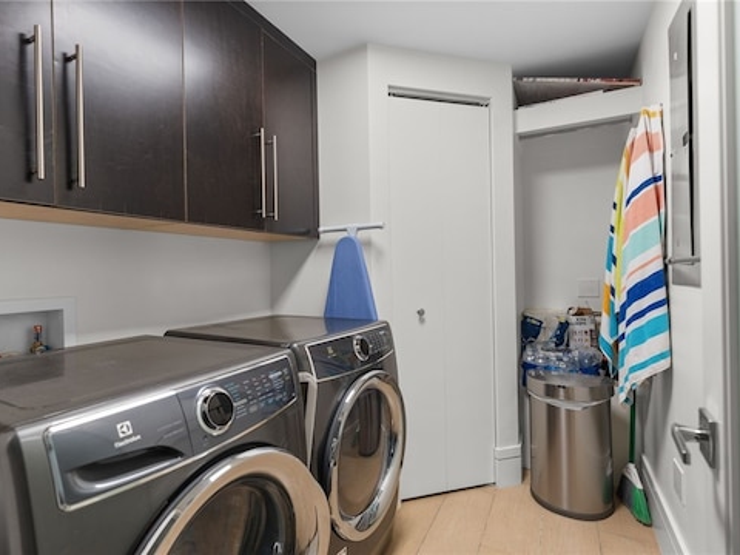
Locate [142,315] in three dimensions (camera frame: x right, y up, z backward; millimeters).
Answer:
(-852, -141, -1508)

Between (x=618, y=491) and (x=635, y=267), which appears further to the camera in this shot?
(x=618, y=491)

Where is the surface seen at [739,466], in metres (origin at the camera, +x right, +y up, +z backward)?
(0.77, -0.40, -0.94)

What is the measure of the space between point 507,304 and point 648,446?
2.95 ft

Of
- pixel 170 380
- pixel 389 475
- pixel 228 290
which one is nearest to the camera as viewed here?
pixel 170 380

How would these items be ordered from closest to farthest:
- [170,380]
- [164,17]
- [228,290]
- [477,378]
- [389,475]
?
1. [170,380]
2. [164,17]
3. [389,475]
4. [228,290]
5. [477,378]

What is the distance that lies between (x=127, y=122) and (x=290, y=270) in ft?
3.88

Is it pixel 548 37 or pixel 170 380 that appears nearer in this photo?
pixel 170 380

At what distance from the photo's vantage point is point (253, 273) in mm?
2092

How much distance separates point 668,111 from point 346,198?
4.29ft

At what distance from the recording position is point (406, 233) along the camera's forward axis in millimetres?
2137

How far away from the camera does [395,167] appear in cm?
211

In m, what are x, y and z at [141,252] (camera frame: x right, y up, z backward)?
(-0.86, 0.10, -1.51)

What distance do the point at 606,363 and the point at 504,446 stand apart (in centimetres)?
68

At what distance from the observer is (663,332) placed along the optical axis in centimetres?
161

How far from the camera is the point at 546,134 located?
8.63 ft

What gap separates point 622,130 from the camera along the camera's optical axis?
2547 millimetres

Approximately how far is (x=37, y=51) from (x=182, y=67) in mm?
476

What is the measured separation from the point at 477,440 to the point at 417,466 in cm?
37

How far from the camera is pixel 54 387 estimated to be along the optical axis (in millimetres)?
760

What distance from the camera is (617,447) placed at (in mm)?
2442

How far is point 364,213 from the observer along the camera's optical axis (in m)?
2.05
